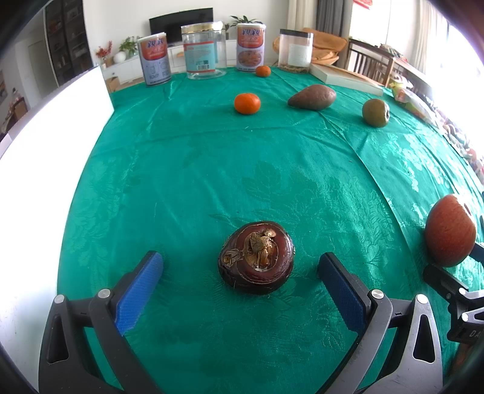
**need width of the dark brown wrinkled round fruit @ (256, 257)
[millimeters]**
~39 millimeters

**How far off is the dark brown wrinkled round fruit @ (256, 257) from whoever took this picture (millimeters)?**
~93 millimeters

